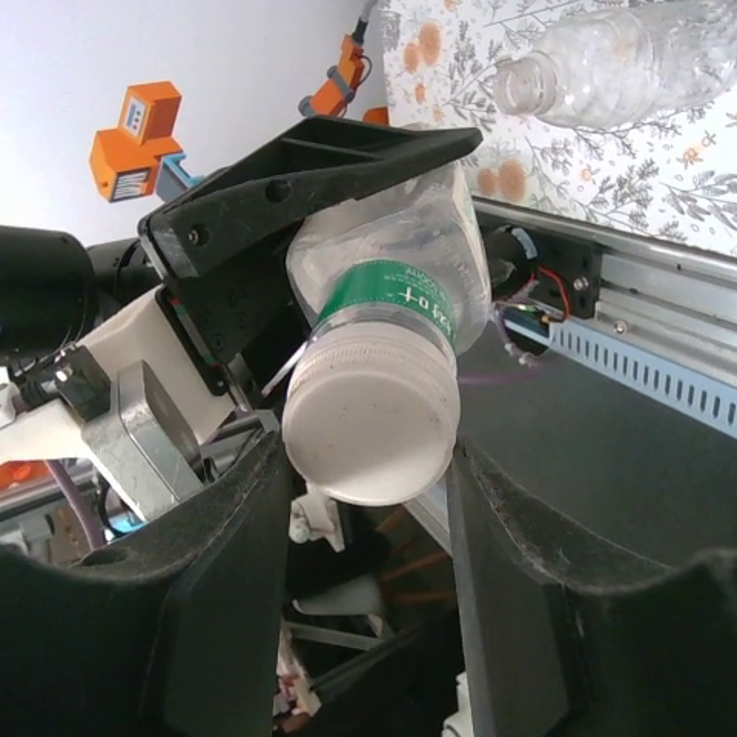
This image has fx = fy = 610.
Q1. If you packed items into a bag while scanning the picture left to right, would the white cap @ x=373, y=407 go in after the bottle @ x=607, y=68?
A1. No

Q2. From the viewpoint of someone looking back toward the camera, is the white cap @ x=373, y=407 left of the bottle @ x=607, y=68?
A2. No

